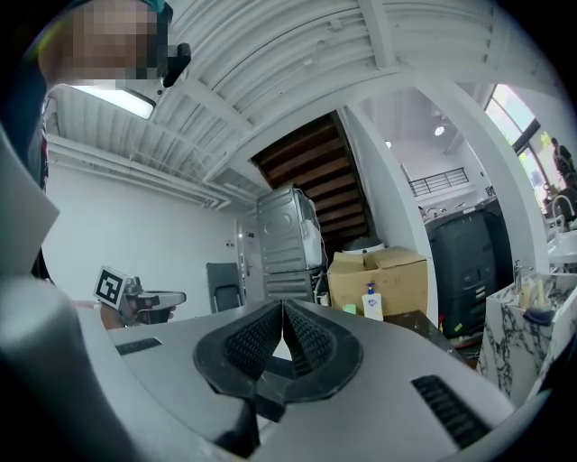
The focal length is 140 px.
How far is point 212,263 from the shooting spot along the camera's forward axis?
80.79 inches

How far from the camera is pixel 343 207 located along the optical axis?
2.210 meters

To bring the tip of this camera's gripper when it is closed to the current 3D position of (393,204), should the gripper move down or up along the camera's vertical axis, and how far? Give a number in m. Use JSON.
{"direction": "up", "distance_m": 0.268}

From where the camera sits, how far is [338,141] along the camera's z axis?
1548 millimetres

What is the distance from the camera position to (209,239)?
87.80 inches

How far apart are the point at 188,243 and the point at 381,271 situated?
246.2cm

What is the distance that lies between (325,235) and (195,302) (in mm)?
2593

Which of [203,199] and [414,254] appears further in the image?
[203,199]

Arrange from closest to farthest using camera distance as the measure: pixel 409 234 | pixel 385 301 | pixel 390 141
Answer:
pixel 385 301
pixel 409 234
pixel 390 141

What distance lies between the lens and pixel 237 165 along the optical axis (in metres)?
1.727

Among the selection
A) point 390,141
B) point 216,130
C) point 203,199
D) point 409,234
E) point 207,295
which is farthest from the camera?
point 390,141

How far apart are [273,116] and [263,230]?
1205mm

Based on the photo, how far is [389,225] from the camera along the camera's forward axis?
1304 millimetres

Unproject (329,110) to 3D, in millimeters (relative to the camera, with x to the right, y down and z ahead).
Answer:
(435, -1283, 1156)

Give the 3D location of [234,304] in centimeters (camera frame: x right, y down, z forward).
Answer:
(-93.6, 129.3, 209.6)

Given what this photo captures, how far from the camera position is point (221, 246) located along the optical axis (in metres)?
2.387

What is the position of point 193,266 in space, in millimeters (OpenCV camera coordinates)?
(-1516, 584, 1866)

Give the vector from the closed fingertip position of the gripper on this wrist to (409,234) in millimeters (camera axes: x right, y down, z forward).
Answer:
(846, -23, 658)

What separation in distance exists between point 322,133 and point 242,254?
2.499 meters

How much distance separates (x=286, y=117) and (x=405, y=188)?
130.8 centimetres

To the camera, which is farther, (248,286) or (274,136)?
(248,286)

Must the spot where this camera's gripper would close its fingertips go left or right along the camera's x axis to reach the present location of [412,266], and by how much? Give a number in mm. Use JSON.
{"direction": "right", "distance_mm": 599}

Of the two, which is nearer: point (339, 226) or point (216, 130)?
point (216, 130)

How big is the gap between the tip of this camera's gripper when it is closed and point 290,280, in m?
1.110

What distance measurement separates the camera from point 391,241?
1344 millimetres

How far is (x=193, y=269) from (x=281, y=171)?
2038 millimetres

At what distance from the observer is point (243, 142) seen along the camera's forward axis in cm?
140.0
